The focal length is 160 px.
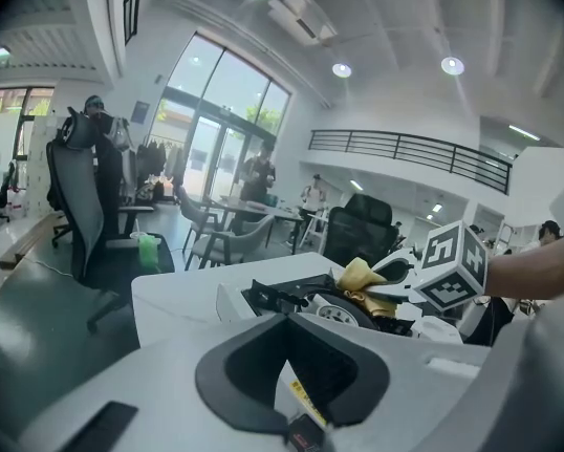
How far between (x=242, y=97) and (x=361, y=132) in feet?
11.533

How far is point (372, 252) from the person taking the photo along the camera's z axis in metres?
1.022

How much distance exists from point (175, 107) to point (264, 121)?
8.107 ft

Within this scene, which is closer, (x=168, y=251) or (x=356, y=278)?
(x=356, y=278)

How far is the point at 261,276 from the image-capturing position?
41.9cm

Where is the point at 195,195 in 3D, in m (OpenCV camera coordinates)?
(-2.226, -0.798, 3.803)

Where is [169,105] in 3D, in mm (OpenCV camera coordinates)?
(-2541, -2737, 2680)

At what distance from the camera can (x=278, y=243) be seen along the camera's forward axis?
3.186 metres

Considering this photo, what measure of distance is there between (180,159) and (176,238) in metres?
2.100

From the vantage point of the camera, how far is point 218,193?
4.205m

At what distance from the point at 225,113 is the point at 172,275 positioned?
15.232 ft

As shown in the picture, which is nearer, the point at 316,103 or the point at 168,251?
the point at 168,251

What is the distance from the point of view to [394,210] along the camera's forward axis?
472.6cm

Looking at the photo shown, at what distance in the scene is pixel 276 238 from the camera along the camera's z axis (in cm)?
348.8

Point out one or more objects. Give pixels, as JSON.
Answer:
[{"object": "yellow label", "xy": [305, 402]}]

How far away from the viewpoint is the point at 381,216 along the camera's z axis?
39.94 inches

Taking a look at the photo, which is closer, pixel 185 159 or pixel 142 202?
pixel 142 202

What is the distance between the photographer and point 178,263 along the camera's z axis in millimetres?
1542
